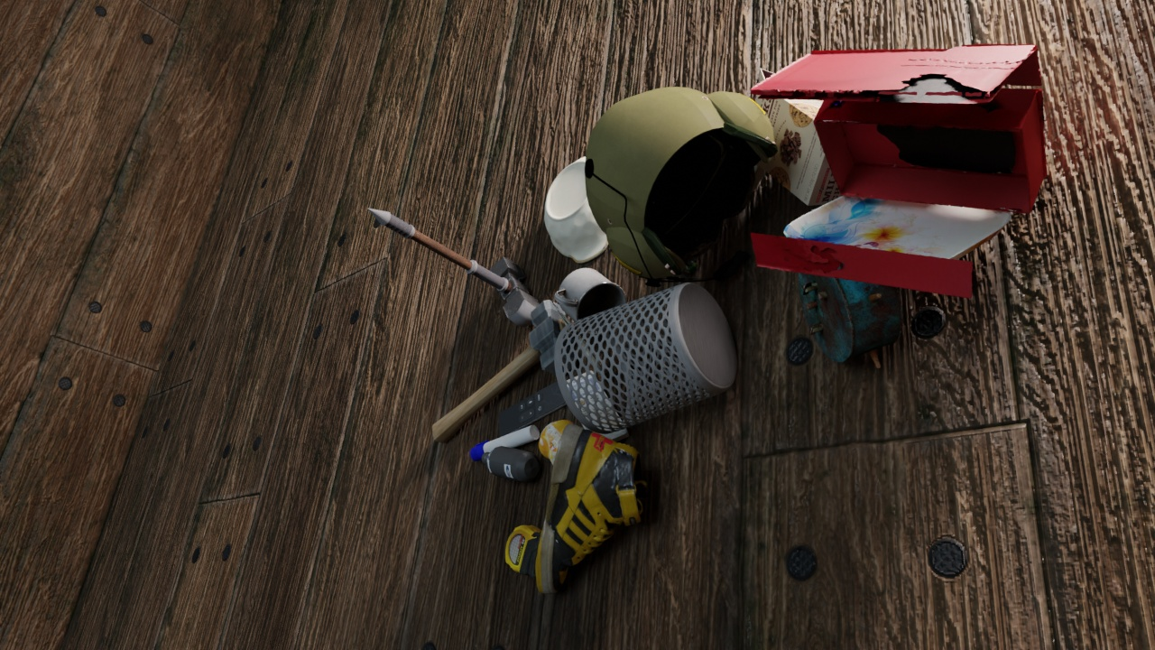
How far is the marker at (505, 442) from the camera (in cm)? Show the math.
Edge pixels: (469, 455), (539, 430)
Real size parallel to the image plane ≈ 11.5 cm
Apparent size = √((539 − 469)² + (455 − 430)²) = 74 px
Focal length ≈ 830 px
Depth = focal length × real size ÷ apparent size = 830 × 11.5 ÷ 74 = 129.0 cm
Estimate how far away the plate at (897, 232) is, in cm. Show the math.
Edge pixels: (800, 216), (991, 236)
Real size parallel to the image plane ≈ 20.5 cm
Apparent size = √((991 − 800)² + (236 − 216)²) = 192 px
Depth = focal length × real size ÷ apparent size = 830 × 20.5 ÷ 192 = 88.6 cm
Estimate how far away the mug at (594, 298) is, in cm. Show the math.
Edge pixels: (559, 307), (619, 285)
Real size parallel to the image plane ≈ 9.4 cm
Apparent size = √((619 − 559)² + (307 − 285)²) = 64 px
Depth = focal length × real size ÷ apparent size = 830 × 9.4 ÷ 64 = 121.9 cm
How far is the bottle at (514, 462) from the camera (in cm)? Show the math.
Edge pixels: (483, 456), (540, 471)
Real size parallel to the image plane ≈ 8.9 cm
Apparent size = √((540 − 483)² + (471 − 456)²) = 59 px
Depth = focal length × real size ÷ apparent size = 830 × 8.9 ÷ 59 = 125.2 cm
